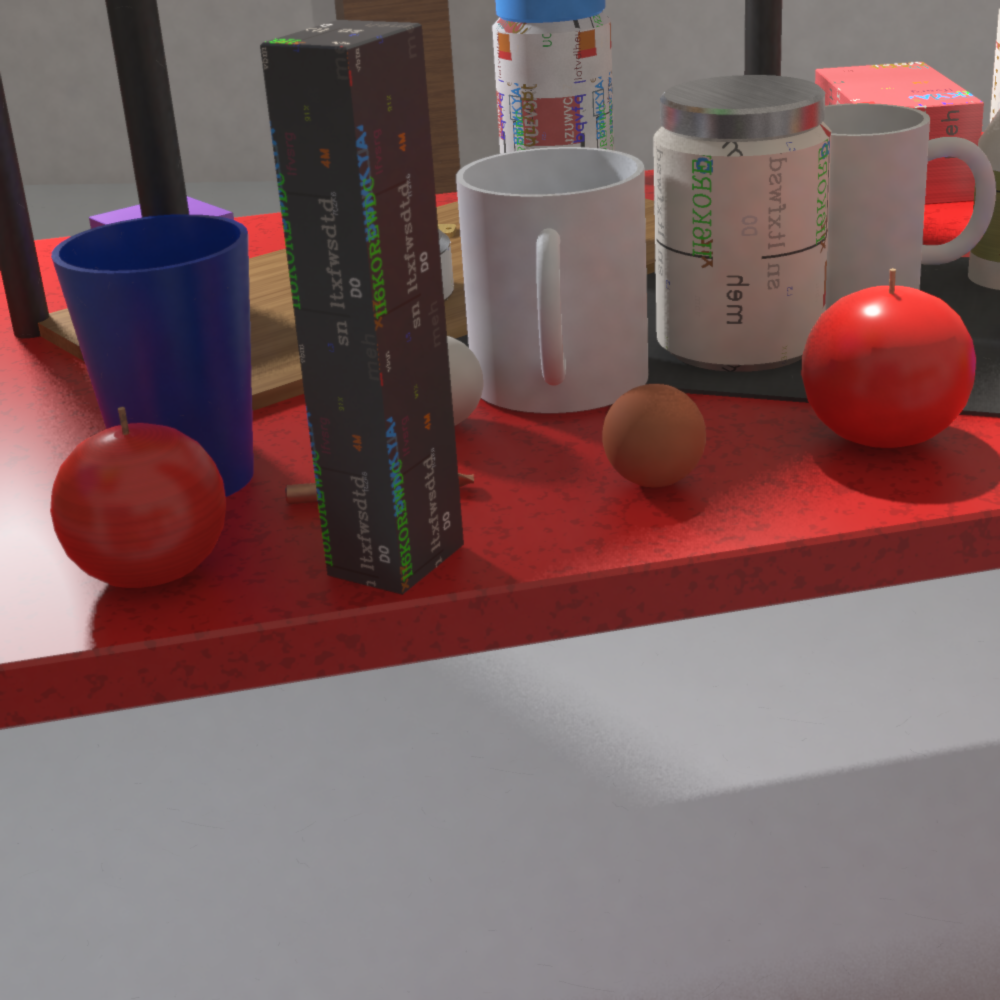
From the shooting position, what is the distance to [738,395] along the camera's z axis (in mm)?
726

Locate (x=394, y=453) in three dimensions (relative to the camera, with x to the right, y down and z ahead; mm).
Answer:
(-38, -17, 555)

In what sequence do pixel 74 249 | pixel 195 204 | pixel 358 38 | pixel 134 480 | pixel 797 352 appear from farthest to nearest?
pixel 195 204
pixel 797 352
pixel 74 249
pixel 134 480
pixel 358 38

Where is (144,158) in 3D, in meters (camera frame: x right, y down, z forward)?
(-0.153, -0.147, 0.665)

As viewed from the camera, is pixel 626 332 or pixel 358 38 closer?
pixel 358 38

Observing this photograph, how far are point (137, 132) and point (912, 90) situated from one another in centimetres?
54.9

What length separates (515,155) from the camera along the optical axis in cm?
74.4

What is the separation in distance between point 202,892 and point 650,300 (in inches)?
34.00

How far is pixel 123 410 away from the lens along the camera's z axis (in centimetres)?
57.4

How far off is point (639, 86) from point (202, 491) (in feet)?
10.43

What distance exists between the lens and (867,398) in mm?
634

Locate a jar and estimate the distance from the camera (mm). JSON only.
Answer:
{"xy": [741, 220], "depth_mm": 709}

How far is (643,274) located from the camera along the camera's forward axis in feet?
2.36

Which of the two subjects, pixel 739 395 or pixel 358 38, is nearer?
pixel 358 38

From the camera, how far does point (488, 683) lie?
175.7cm

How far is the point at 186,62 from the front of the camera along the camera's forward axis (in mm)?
3737

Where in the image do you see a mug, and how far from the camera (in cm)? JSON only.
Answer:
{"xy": [552, 256], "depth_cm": 65.8}

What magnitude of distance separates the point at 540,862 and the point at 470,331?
85.7 centimetres

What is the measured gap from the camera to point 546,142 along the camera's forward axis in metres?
0.85
